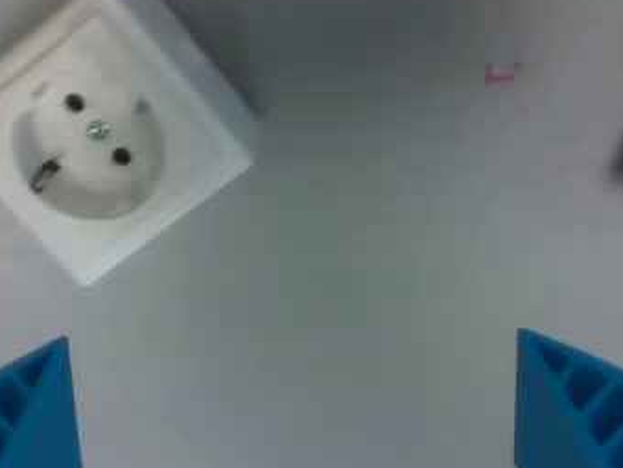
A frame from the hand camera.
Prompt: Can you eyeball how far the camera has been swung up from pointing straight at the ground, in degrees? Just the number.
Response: 21

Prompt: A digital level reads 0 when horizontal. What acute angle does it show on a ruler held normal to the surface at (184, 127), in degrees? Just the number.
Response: 85

